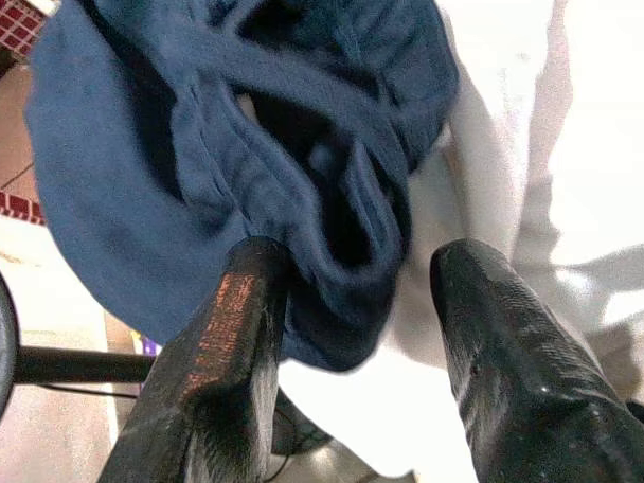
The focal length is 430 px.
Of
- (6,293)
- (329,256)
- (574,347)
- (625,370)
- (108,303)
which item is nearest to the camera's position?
(574,347)

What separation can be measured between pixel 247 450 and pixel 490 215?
9.2 cm

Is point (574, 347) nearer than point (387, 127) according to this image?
Yes

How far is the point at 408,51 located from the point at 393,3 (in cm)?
1.4

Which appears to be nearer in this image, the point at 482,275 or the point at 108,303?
the point at 482,275

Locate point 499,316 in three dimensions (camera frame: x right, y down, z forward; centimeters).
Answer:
(2.8, 1.2, 6.7)

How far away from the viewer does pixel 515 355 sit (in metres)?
0.061

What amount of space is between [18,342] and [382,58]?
1.144ft

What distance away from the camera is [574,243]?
0.147m

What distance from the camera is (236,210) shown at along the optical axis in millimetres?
114

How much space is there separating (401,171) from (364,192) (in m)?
0.011

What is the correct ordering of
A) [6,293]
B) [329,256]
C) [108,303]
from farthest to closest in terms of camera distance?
[6,293], [108,303], [329,256]

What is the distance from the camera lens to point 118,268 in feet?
0.472

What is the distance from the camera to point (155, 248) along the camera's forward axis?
135 millimetres

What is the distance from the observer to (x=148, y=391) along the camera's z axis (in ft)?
0.202

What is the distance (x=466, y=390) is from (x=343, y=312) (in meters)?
0.028

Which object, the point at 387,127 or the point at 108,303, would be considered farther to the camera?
the point at 108,303

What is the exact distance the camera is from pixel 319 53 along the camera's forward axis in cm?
11.5

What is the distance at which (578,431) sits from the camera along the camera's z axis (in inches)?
2.12

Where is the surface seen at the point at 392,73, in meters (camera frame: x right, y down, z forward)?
(0.018, -0.044, 0.110)

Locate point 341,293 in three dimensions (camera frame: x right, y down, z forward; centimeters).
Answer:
(0.4, 1.1, 8.6)

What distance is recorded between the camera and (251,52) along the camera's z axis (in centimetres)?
9.9

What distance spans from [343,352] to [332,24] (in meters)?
0.088
